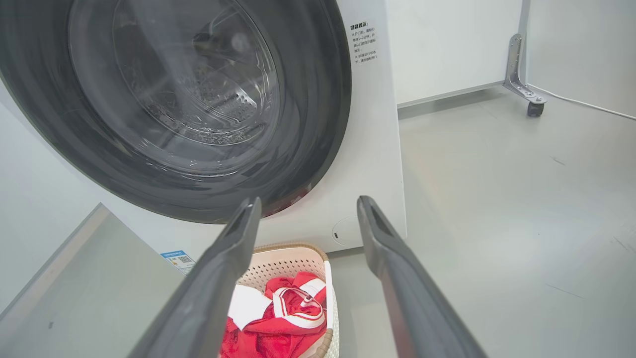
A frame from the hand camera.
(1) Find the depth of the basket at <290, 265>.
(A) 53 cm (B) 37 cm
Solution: (A) 53 cm
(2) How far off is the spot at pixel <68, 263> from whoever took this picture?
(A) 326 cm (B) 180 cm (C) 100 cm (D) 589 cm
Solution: (C) 100 cm
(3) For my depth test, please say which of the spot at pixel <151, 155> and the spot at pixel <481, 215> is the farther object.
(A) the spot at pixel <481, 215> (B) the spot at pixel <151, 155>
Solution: (A) the spot at pixel <481, 215>
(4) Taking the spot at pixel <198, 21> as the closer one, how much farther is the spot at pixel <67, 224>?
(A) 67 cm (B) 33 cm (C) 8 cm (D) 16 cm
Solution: (A) 67 cm
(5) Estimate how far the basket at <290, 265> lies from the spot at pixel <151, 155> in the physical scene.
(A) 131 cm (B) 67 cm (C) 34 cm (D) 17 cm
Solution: (C) 34 cm
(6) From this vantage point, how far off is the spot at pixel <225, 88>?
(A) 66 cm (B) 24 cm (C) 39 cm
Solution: (C) 39 cm
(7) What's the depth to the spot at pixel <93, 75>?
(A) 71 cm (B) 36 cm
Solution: (B) 36 cm
